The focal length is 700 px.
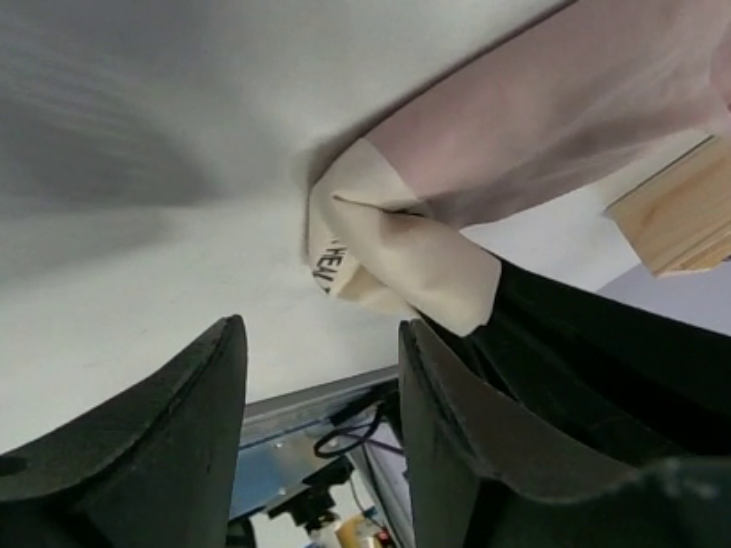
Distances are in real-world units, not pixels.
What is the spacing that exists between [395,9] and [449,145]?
0.043 meters

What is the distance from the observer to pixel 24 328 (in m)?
0.167

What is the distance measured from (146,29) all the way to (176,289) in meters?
0.103

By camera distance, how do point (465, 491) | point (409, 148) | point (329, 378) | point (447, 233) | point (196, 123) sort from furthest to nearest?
point (329, 378) > point (447, 233) > point (409, 148) > point (196, 123) > point (465, 491)

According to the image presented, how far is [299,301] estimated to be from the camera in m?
0.265

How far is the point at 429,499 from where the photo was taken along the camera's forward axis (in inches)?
3.75

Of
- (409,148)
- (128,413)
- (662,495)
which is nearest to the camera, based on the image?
(662,495)

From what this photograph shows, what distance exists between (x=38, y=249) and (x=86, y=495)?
9.2 centimetres

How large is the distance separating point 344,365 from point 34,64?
34.7cm

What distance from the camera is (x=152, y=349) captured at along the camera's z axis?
9.00 inches

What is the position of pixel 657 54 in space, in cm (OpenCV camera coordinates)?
(7.2, -5.4, 17.2)

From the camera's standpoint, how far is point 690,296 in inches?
33.89

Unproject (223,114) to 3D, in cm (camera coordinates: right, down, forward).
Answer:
(-2.7, -3.0, 13.1)

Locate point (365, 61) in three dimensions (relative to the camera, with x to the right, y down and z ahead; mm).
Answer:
(0, -43, 140)

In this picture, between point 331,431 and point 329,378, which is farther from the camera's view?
point 331,431

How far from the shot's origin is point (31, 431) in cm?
23.9

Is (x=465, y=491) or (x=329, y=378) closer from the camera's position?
(x=465, y=491)

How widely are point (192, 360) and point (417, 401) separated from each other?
37 mm

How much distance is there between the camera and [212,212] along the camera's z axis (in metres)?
0.164

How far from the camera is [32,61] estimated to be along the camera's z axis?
9.6cm

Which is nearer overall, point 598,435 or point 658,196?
point 598,435

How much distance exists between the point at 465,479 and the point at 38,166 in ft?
0.291

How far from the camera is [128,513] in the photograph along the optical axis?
0.234 ft
